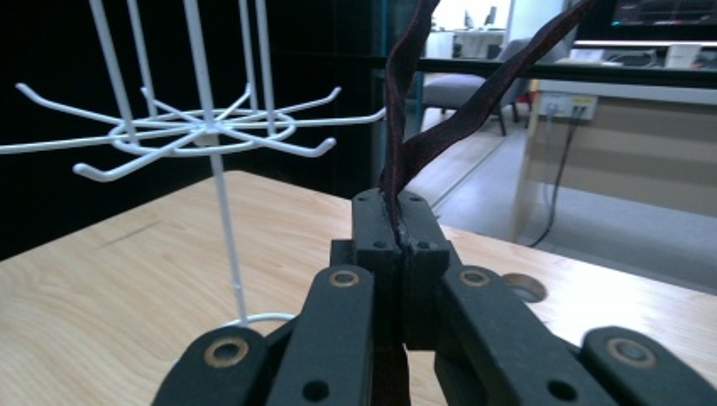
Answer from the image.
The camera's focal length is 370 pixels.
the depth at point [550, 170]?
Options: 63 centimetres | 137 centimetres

137 centimetres

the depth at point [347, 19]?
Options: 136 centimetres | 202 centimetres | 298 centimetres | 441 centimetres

136 centimetres

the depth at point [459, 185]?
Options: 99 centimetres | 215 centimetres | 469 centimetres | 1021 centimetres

215 centimetres

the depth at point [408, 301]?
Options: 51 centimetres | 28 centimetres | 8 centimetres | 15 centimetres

8 centimetres

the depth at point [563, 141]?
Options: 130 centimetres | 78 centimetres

130 centimetres

